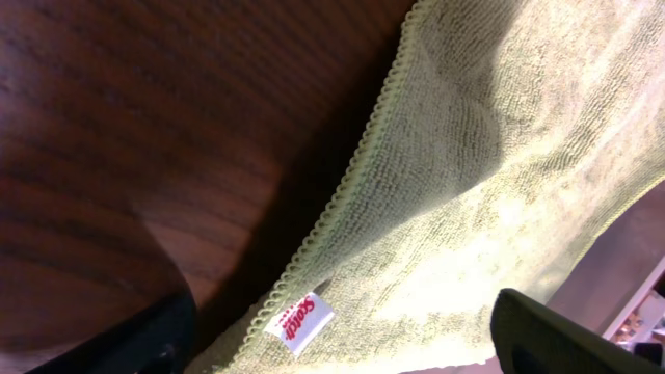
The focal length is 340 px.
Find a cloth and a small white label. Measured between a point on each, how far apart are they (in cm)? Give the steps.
Cloth: pixel (509, 154), depth ≈ 15.5 cm
Small white label: pixel (296, 325), depth ≈ 11.2 cm
Gap in the image plane ≈ 11.2 cm
Depth gap = 15.5 - 11.2 = 4.3 cm
Distance = √(gap in the image plane² + depth gap²) = √(11.2² + 4.3²) = 12.0 cm
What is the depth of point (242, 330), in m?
0.092
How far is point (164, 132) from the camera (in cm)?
7.3
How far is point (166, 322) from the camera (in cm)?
8.4
